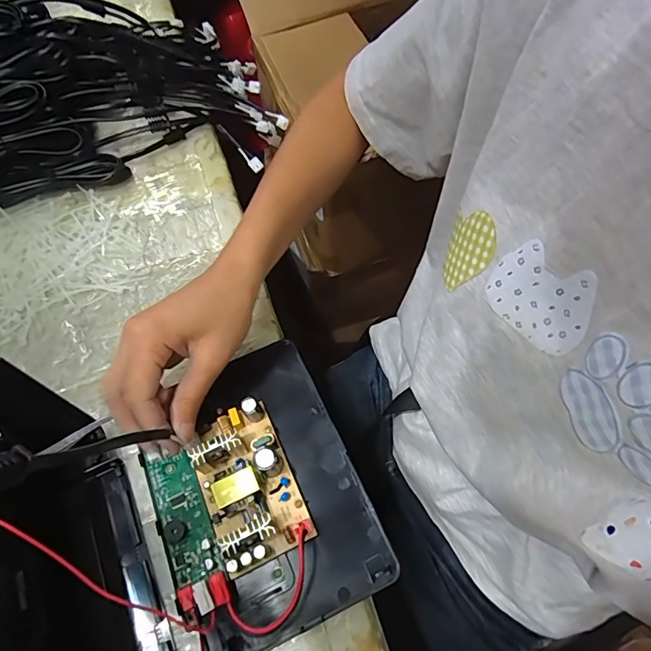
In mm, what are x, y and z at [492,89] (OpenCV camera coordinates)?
(103, -145, 278)

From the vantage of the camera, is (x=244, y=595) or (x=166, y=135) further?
(x=166, y=135)

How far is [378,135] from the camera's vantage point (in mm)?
395

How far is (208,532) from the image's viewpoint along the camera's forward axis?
294 mm

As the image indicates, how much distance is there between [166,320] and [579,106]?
25.2 cm

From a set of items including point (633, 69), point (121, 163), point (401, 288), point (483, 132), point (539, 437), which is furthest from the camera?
point (401, 288)

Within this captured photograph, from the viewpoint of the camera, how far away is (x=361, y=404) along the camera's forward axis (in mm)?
534

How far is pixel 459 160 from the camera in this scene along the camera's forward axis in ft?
1.055

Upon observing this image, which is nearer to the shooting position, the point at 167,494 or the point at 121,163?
the point at 167,494

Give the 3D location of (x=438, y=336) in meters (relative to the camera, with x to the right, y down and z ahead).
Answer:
(0.083, 0.008, 0.333)

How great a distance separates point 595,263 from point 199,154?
16.61 inches

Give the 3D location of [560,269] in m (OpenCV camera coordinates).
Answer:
(0.121, -0.029, 0.232)

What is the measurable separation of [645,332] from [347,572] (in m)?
0.221

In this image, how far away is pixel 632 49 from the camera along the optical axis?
18.7cm

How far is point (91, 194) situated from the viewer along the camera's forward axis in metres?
0.459

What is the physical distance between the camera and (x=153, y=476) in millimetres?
314

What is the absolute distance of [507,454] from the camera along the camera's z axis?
295 millimetres

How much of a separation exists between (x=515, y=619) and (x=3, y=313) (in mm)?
532

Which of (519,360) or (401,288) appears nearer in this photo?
(519,360)

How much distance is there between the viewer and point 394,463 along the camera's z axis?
46.8cm

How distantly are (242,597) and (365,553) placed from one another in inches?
3.23

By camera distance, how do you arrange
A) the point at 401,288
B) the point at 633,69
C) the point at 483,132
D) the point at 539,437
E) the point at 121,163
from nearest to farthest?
the point at 633,69 → the point at 539,437 → the point at 483,132 → the point at 121,163 → the point at 401,288

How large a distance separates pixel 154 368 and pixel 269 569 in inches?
5.80
